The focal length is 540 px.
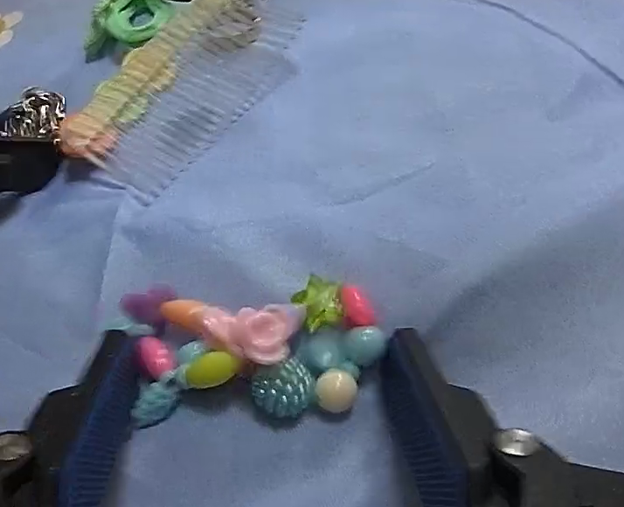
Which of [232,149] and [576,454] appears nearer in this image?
[576,454]

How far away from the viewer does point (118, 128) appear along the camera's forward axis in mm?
169

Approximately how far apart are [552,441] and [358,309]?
0.171ft

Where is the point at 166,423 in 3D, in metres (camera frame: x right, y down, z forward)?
(-0.031, 0.038, 0.113)

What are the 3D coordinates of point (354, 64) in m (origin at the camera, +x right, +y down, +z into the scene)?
(0.015, -0.064, 0.175)

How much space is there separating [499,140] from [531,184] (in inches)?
0.73

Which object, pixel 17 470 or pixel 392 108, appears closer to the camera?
pixel 17 470

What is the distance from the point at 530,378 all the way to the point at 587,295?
26 mm

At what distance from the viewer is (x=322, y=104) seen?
16.6 cm

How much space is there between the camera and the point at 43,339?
128 millimetres

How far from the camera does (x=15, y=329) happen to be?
0.13 m

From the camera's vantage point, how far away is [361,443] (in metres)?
0.11

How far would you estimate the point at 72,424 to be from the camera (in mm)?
82

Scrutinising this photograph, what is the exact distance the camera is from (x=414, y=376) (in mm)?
100

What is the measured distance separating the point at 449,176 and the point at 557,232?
0.03 metres

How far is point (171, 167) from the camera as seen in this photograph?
0.519 ft

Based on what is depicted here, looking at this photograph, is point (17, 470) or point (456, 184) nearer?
point (17, 470)
